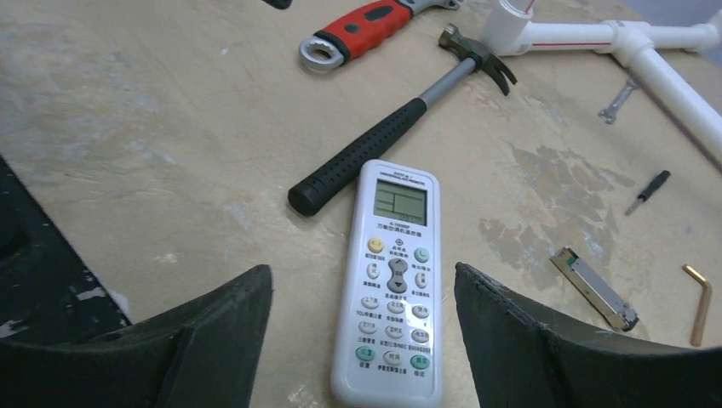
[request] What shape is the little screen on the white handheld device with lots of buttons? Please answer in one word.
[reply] Rectangular
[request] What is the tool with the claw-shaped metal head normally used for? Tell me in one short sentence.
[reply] It is normally used for driving in nails and pulling them out.
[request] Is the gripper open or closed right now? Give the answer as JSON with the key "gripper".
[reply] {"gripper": "open"}
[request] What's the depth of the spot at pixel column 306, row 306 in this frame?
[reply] 7.3 inches, roughly.
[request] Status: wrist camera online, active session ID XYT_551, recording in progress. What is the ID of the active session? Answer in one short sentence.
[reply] The active session ID is XYT_551.
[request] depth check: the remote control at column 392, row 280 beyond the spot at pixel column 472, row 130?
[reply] no
